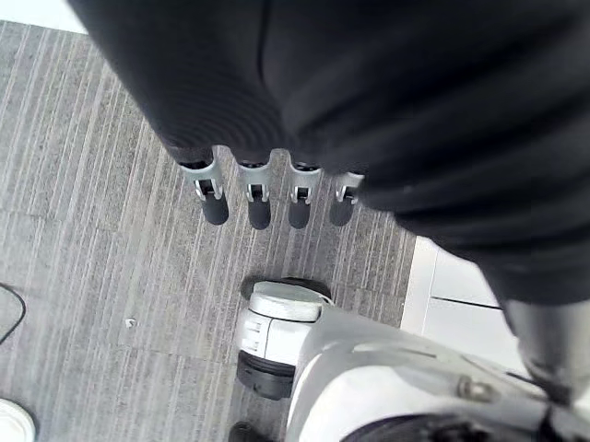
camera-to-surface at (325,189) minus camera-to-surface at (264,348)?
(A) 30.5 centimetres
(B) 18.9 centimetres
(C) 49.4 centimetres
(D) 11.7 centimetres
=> A
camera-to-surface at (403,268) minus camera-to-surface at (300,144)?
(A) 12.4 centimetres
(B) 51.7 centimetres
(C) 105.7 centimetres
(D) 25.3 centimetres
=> B
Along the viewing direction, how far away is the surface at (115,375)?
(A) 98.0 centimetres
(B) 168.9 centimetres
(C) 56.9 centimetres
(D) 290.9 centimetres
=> C
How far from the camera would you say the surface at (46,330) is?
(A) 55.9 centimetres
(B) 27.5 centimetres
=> A
